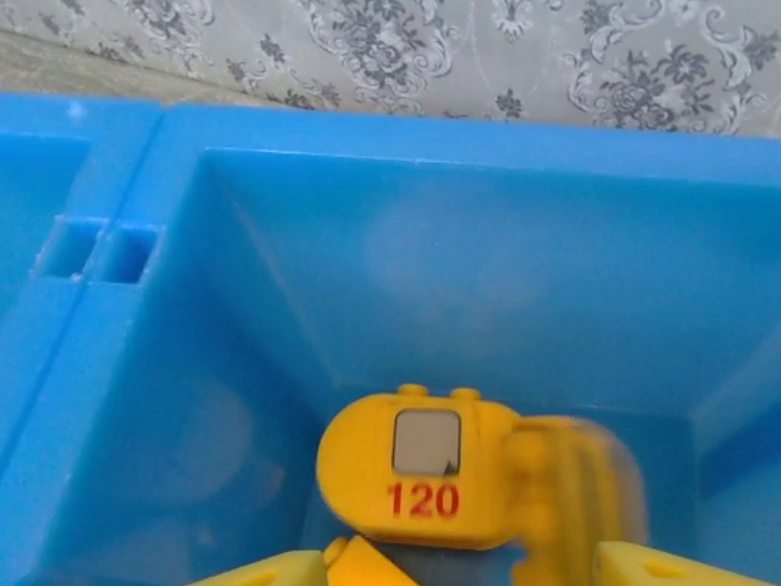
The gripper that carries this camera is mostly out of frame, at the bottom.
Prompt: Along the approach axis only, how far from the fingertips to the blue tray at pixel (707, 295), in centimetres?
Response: Estimated 4.9 cm.

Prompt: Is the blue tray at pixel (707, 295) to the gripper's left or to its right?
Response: I'd say right.

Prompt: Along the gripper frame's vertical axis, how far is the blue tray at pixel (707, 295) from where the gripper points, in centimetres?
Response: Move the gripper 3.0 cm up.

